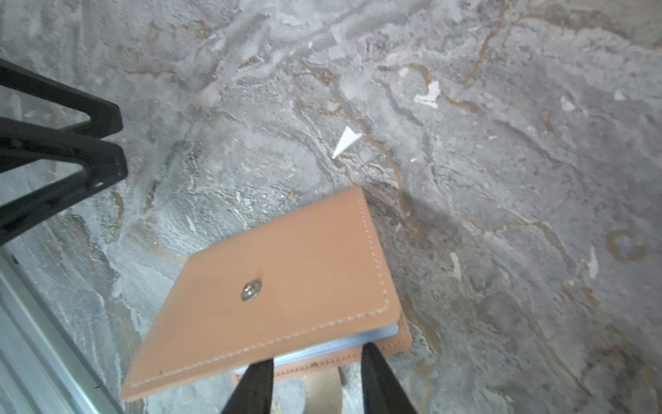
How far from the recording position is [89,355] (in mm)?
177

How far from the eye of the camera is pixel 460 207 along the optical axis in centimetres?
13.5

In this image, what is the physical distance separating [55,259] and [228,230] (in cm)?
15.7

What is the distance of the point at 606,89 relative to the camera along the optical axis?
0.415 feet

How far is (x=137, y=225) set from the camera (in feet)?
0.578

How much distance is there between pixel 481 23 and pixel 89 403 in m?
0.333

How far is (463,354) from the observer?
0.422 ft

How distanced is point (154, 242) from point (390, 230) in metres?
0.156

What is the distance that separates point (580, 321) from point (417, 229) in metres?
0.077

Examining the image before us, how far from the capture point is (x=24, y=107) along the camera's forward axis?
0.213 metres

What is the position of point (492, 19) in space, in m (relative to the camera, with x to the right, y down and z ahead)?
(0.082, -0.089, 0.139)

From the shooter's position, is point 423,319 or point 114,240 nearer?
point 423,319

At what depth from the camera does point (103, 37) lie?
0.199m

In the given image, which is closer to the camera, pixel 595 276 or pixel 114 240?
pixel 595 276

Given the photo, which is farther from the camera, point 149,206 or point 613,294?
point 149,206

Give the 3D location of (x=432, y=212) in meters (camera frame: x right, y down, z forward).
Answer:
(0.052, 0.003, 0.137)

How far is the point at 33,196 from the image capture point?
9.8 centimetres

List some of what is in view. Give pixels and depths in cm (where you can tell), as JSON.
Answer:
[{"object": "pale blue pages", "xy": [335, 346]}, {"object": "card holder", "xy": [283, 272], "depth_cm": 10.6}, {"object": "marble table", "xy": [525, 183], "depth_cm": 13.0}]
